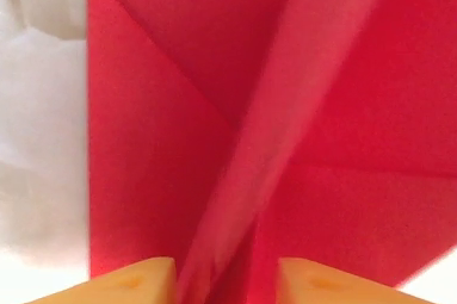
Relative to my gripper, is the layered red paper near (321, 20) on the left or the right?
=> Right
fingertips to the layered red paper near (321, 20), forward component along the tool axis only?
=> 40 mm
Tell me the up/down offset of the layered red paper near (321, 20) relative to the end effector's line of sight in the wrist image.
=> Up 42 mm
